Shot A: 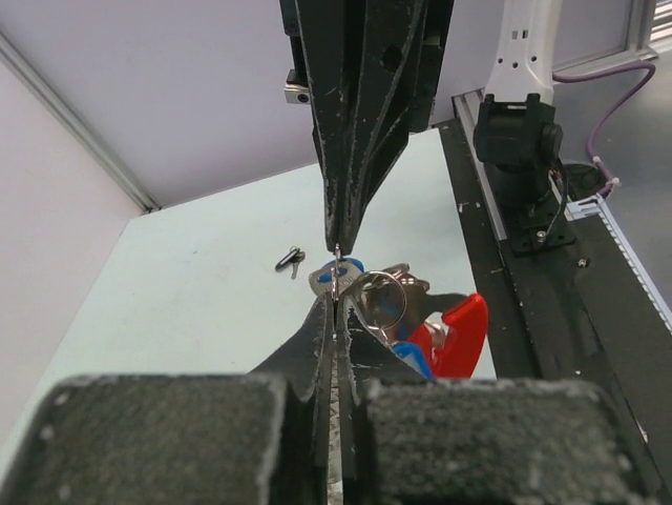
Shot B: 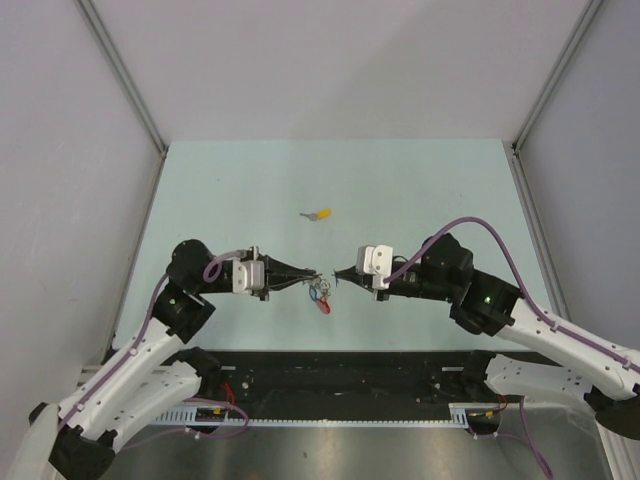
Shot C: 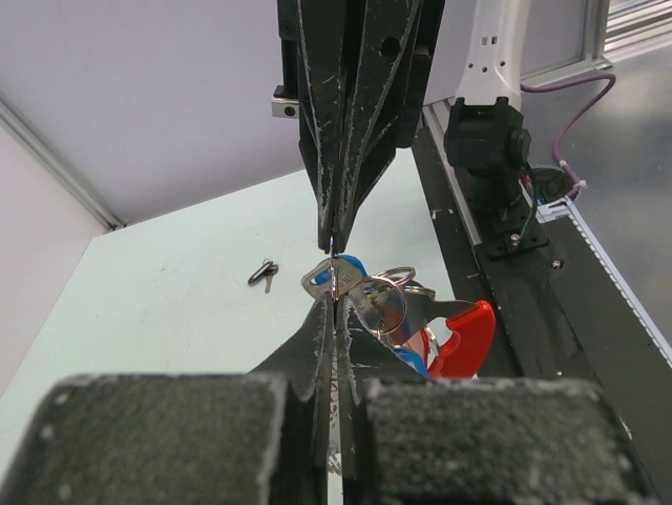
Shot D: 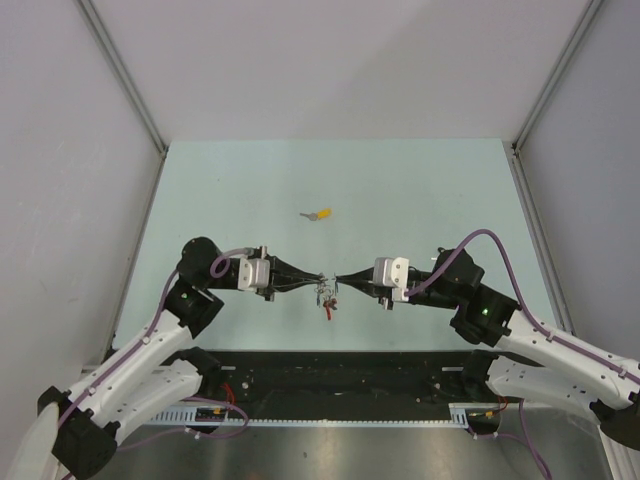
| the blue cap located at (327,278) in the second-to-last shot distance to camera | 6.8 inches |
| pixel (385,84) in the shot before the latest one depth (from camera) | 6.4 inches |
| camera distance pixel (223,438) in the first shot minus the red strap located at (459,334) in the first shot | -6.0 inches |
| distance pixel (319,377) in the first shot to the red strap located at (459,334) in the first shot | 4.8 inches |
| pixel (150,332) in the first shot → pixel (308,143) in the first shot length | 18.8 inches |
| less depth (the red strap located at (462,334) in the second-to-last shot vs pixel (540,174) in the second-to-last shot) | the red strap located at (462,334) in the second-to-last shot |
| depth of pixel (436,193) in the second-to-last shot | 24.5 inches |
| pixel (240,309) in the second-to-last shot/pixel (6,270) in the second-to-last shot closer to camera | pixel (240,309) in the second-to-last shot |
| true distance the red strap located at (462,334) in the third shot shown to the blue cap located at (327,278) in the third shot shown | 2.7 inches |
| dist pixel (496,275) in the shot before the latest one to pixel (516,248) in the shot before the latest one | 1.7 inches |
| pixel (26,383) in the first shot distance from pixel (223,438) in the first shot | 31.4 inches |
